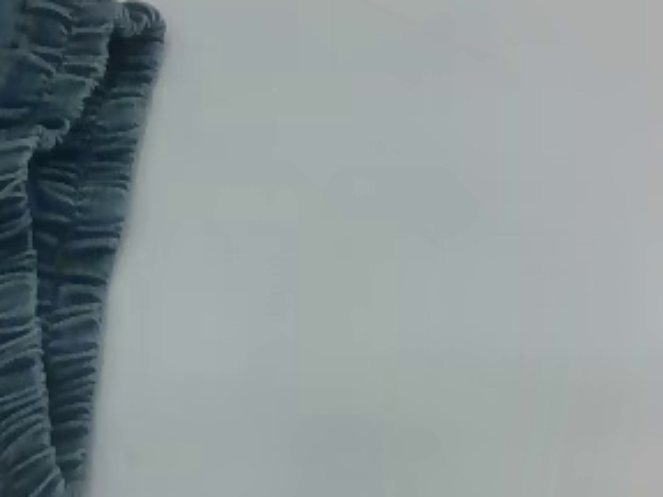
Operator: Point (95,174) is how far from point (202,461)? Report lengths in m. Format: JSON
Robot: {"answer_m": 0.120}
Operator: Point (236,435) is how far from point (398,458)? Report lengths in m. Format: JSON
Robot: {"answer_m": 0.053}
Operator: Point (225,431) is how far from point (225,470)? Report lengths in m. Format: JSON
Robot: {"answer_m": 0.014}
